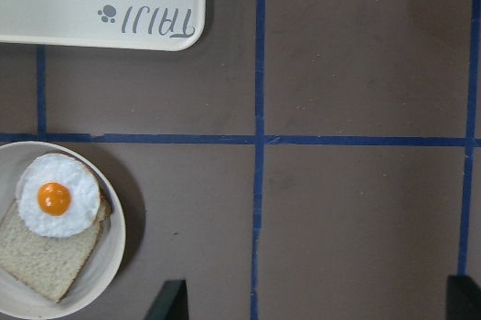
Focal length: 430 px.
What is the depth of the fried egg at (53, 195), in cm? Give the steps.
Real size: about 9.0 cm
Edge pixels: (16, 202), (99, 188)
Size in the image = sqrt((99 - 16)^2 + (202 - 188)^2) = 84 px
Distance from the camera = focal length * real size / size in the image = 430 * 9.0 / 84 = 46.1 cm
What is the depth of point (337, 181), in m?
0.481
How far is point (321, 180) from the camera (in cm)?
48.1
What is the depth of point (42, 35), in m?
0.466
